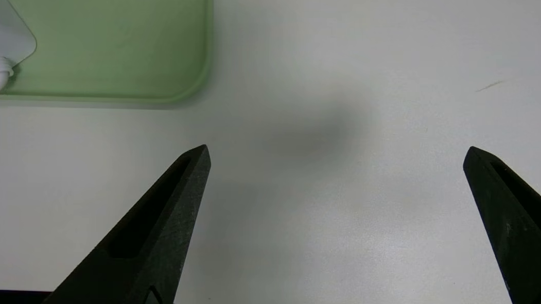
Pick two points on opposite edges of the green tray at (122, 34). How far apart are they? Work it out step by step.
Real size ≈ 12.8 cm
Edges: (36, 44), (211, 44)
Apparent size = 211 - 36 = 175 px
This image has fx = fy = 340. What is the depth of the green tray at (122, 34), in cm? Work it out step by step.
Distance = focal length * real size / apparent size = 340 * 12.8 / 175 = 24.9 cm
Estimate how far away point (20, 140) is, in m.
0.246
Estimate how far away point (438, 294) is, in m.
0.248
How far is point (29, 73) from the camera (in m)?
0.241
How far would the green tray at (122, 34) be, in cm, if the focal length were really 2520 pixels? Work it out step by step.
Distance = focal length * real size / apparent size = 2520 * 12.8 / 175 = 184.3 cm
